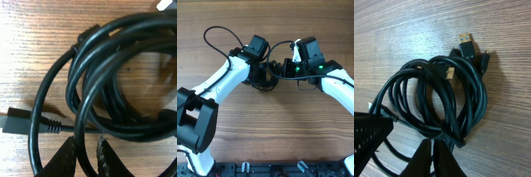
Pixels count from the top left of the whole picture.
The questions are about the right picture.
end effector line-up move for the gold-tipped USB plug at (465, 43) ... 3.4 cm to the right, 4.3 cm up
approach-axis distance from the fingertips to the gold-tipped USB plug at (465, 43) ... 10.8 cm
